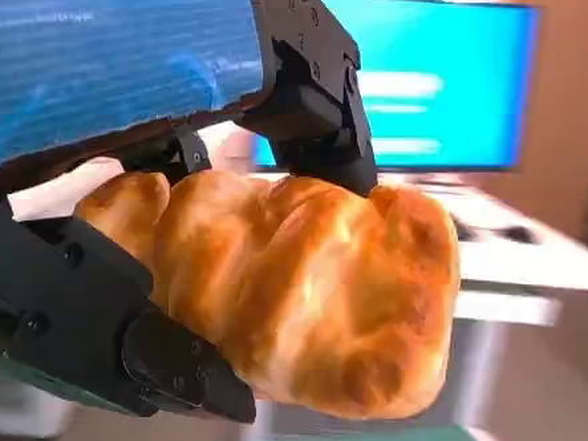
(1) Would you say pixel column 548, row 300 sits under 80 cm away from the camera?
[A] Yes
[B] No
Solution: B
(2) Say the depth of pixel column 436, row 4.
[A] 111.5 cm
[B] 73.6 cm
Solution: A
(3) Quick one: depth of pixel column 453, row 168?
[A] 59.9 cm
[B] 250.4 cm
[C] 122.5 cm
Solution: C
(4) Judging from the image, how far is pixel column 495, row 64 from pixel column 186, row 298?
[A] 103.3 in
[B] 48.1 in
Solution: B
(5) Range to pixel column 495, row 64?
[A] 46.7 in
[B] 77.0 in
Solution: A
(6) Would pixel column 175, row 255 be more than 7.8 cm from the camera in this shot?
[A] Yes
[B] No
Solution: A
